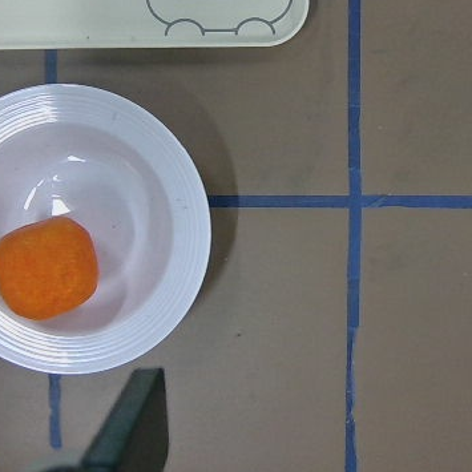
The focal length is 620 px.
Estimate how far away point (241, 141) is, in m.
0.500
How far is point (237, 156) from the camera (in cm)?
50.1
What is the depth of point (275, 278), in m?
0.504
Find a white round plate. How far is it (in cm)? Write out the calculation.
Pixel: (76, 152)
Endpoints: (65, 85), (65, 372)
Span in pixels = 372 - 85 = 287 px
Real span ≈ 22.3 cm
Depth = focal length * real span / span in pixels = 620 * 22.3 / 287 = 48.2 cm
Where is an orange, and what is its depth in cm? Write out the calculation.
Pixel: (43, 261)
Endpoints: (32, 225), (61, 312)
Span in pixels = sqrt((61 - 32)^2 + (312 - 225)^2) = 92 px
Real span ≈ 6.7 cm
Depth = focal length * real span / span in pixels = 620 * 6.7 / 92 = 45.2 cm
